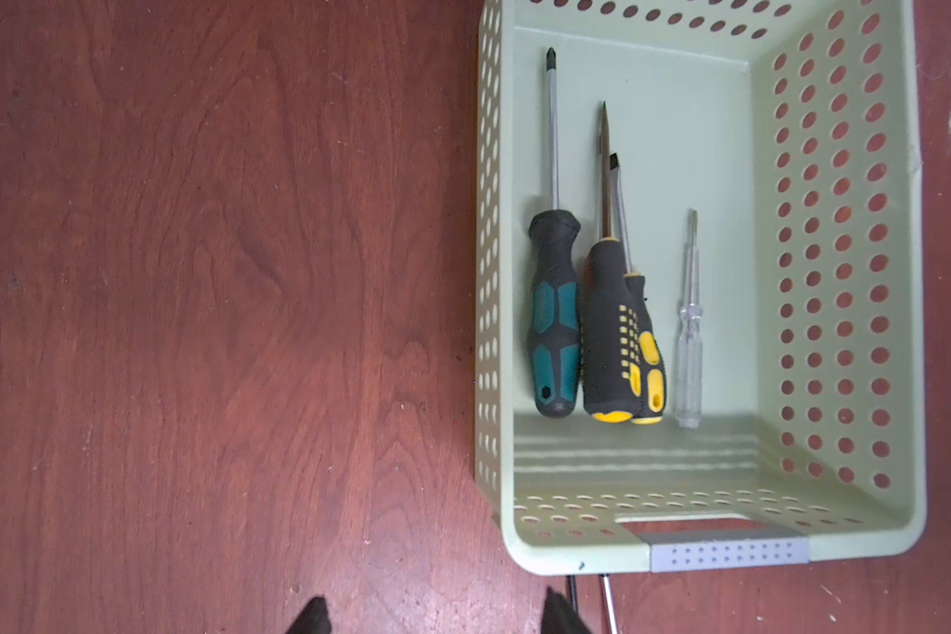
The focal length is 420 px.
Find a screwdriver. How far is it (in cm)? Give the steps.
Position in the image: (556, 227)
Edge pixels: (554, 50), (554, 417)
Apparent span = 417 - 50 = 367 px
Real span: about 21.2 cm
Distance from the camera = focal length * real span / apparent span = 420 * 21.2 / 367 = 24.3 cm
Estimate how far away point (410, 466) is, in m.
0.249
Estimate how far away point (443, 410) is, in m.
0.253
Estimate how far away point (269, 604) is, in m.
0.234
